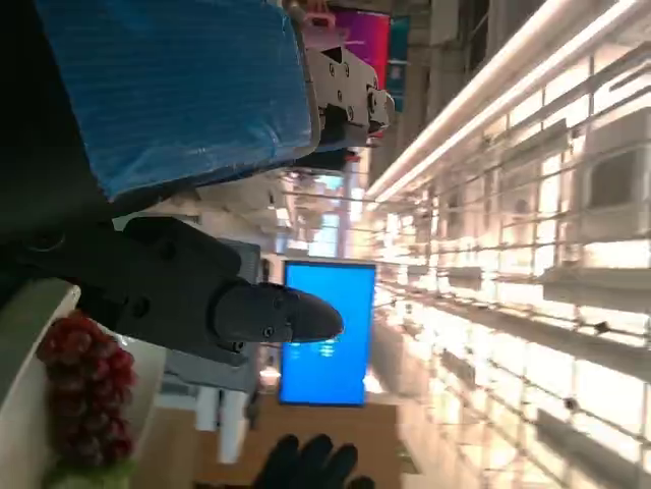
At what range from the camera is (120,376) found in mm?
373

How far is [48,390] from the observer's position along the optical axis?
33.6cm

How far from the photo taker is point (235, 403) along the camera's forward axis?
1.309m

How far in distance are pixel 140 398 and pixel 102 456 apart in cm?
6.5

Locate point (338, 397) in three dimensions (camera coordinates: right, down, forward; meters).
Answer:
(0.054, 0.571, 1.511)

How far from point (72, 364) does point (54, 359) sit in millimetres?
16

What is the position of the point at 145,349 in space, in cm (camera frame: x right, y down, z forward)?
(-19.9, 11.5, 44.4)

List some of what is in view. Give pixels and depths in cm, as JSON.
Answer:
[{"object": "grapes", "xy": [92, 387], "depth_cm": 35.5}]

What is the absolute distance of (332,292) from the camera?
1506 mm

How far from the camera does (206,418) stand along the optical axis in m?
1.266

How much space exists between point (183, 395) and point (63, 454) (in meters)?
1.098

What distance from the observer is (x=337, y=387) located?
151.0cm

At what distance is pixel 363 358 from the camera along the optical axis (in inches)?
59.60

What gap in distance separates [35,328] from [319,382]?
135.7cm

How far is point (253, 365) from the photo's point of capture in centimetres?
120.0
